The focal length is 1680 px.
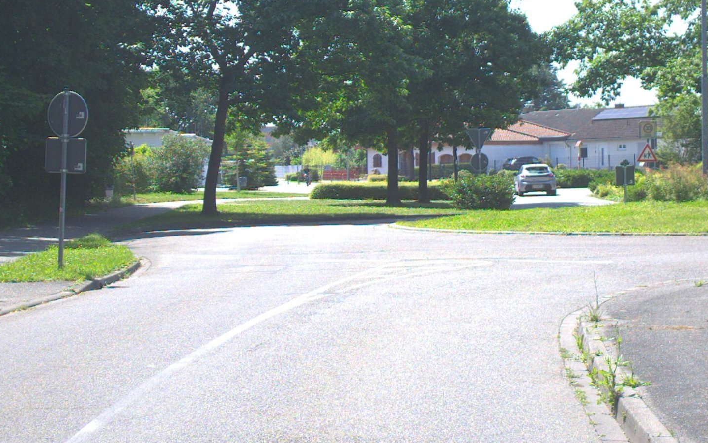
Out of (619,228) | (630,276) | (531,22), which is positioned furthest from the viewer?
(531,22)

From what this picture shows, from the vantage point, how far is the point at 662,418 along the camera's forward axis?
967cm

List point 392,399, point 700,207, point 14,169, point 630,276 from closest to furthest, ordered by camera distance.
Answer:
1. point 392,399
2. point 630,276
3. point 700,207
4. point 14,169

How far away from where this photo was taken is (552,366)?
12877mm

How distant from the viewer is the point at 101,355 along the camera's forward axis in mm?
13925

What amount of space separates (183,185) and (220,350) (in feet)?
212

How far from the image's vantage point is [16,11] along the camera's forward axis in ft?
126

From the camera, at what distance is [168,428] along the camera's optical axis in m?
9.75

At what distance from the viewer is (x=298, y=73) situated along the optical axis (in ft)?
138

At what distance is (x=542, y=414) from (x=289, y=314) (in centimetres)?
672

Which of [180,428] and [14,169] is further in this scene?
[14,169]

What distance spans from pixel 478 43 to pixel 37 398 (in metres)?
51.8

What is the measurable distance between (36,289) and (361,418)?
37.1 feet

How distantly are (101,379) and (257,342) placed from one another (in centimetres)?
243

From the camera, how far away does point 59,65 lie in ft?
126

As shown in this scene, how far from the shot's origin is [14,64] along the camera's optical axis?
3775 cm

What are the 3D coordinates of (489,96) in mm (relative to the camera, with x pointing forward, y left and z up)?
(57748, -4644, 4261)

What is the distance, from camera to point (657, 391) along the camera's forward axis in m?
10.8

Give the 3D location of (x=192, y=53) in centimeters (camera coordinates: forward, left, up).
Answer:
(4179, 401, 414)

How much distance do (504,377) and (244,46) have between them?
1216 inches

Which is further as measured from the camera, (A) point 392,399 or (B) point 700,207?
(B) point 700,207

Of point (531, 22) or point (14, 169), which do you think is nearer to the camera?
point (14, 169)

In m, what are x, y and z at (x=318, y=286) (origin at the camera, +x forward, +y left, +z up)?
(20.68, 0.43, -0.80)
